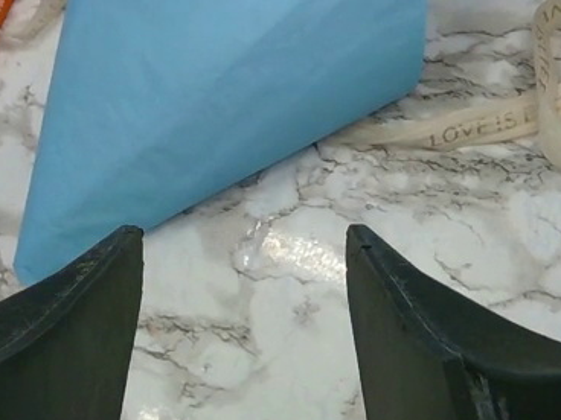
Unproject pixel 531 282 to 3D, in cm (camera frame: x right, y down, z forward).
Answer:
(13.3, 3.8, 32.3)

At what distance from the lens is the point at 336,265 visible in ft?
1.192

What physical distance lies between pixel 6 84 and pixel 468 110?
1.304 feet

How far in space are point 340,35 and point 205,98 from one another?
0.088 metres

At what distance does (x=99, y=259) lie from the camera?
0.390 ft

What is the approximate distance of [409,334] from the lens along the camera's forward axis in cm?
8.4

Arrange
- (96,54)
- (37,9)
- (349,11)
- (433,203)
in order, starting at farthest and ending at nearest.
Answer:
1. (37,9)
2. (96,54)
3. (433,203)
4. (349,11)

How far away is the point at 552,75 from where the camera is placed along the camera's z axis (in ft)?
1.146

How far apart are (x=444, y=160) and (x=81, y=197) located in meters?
0.232

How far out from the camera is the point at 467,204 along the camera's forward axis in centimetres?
34.7

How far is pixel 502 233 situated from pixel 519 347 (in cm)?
27.6

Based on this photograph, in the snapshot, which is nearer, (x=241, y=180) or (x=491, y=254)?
(x=491, y=254)

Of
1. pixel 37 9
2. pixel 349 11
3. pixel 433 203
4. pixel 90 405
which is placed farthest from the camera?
pixel 37 9

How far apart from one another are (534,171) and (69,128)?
0.951 feet

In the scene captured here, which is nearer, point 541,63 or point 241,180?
point 541,63

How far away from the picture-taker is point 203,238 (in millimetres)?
401

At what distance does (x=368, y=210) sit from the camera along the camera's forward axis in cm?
36.7

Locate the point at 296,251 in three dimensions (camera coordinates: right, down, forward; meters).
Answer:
(0.010, 0.025, 0.375)

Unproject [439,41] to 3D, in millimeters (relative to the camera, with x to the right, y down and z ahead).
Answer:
(104, -110, 385)

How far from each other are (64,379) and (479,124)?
31.5 centimetres

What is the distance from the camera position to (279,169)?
397 mm

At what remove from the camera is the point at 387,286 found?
0.102 meters

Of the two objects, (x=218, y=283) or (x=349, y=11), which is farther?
(x=218, y=283)
